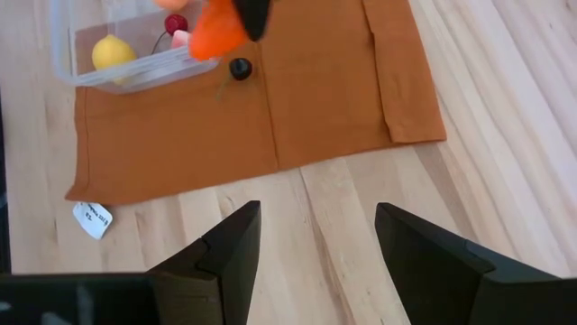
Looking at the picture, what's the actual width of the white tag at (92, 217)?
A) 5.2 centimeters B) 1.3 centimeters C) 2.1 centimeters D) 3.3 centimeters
D
